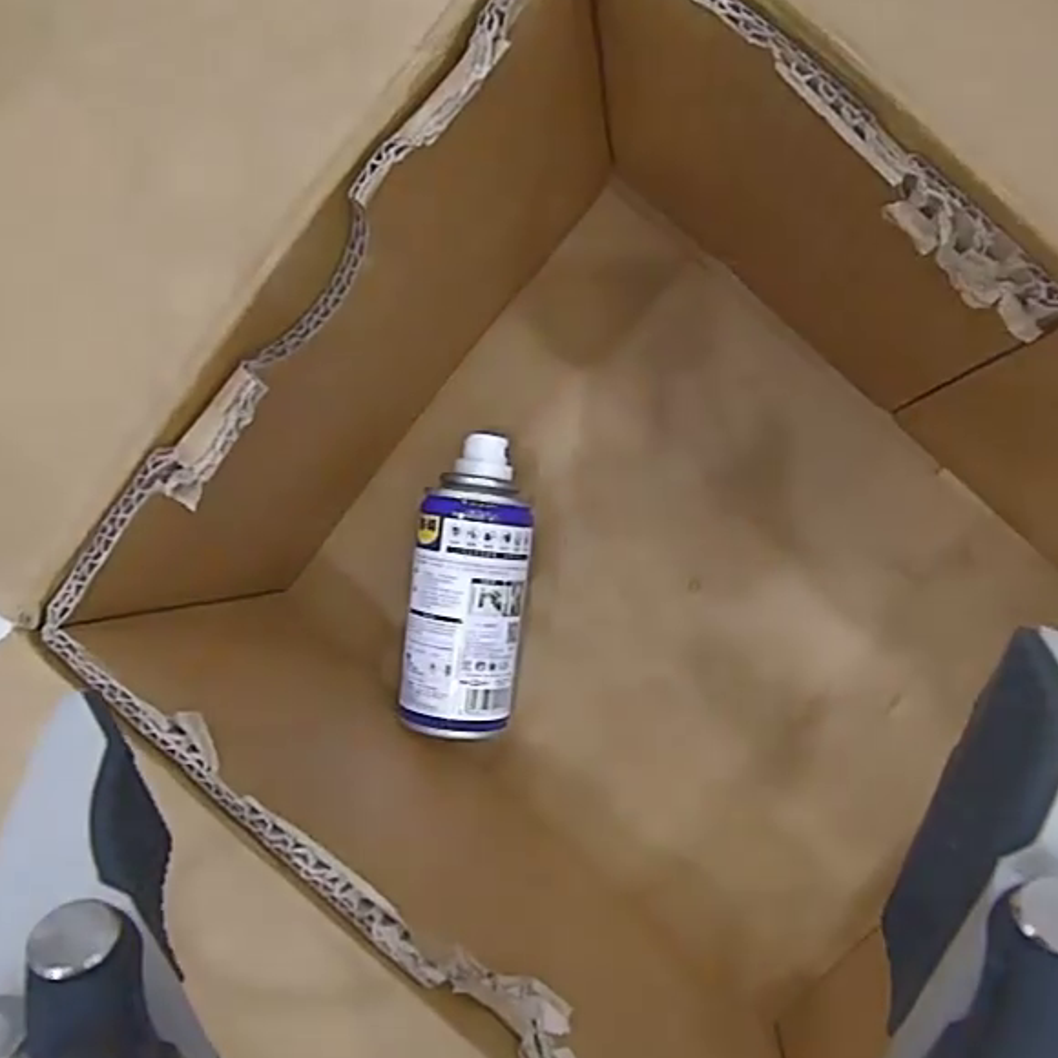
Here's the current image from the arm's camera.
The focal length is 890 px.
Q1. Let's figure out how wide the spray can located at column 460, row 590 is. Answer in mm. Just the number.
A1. 45

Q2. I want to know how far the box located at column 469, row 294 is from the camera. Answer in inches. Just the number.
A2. 12.5

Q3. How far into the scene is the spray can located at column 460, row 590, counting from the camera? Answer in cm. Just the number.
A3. 32.8

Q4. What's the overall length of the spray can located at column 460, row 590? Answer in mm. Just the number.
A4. 116

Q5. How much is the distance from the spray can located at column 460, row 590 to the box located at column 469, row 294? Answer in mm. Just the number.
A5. 107

